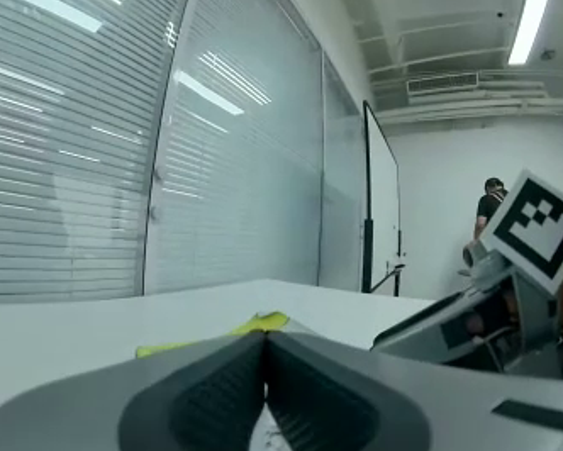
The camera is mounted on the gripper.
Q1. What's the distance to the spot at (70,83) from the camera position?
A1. Approx. 36.9 centimeters

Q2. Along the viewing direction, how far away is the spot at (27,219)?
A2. Approx. 33.6 centimeters

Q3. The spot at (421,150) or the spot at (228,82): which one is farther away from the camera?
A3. The spot at (421,150)

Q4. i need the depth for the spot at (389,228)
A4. Approx. 152.8 centimeters

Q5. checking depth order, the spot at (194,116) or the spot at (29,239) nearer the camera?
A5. The spot at (29,239)

